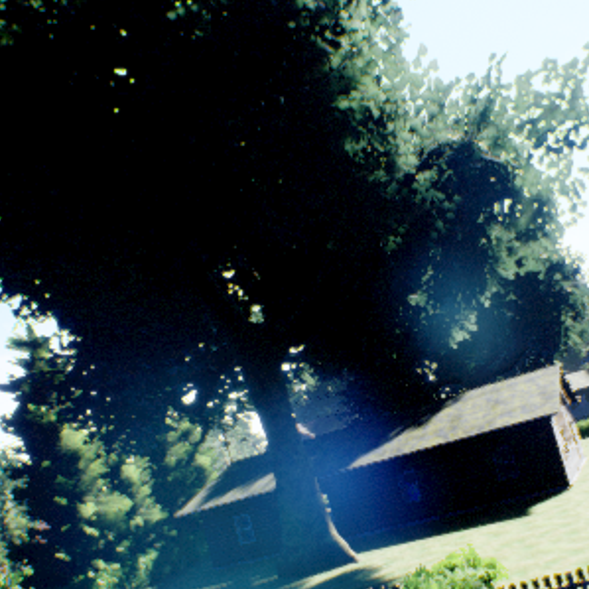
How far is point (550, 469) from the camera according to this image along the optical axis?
26.5 metres

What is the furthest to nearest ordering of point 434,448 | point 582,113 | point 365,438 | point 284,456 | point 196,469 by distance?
point 196,469, point 365,438, point 434,448, point 284,456, point 582,113

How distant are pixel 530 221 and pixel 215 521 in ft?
77.2

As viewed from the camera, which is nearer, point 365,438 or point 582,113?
point 582,113

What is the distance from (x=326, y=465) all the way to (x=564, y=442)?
1221cm

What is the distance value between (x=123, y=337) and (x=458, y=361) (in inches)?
1132

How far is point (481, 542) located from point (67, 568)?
2524 cm

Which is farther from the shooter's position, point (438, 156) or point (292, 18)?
point (438, 156)

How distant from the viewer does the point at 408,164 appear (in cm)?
1856

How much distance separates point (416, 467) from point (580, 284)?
78.8 feet

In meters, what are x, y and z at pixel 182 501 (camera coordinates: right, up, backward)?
(-7.92, -15.28, -46.30)

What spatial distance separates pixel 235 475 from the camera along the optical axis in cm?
3751

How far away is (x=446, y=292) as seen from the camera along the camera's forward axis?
25.1m

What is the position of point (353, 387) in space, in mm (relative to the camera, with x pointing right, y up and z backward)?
(5332, -8222, -54088)

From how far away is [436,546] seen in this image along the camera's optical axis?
873 inches

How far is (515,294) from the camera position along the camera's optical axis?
45601mm

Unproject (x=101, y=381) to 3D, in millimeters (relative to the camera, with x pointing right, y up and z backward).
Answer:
(-8831, -4360, -31626)

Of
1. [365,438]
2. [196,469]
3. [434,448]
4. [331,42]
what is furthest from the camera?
[196,469]

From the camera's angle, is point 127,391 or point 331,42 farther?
point 127,391

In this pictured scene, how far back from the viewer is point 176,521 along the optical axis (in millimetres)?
45850

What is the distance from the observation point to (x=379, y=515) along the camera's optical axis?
99.6 ft

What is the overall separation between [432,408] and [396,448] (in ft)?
15.3

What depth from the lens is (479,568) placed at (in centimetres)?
837
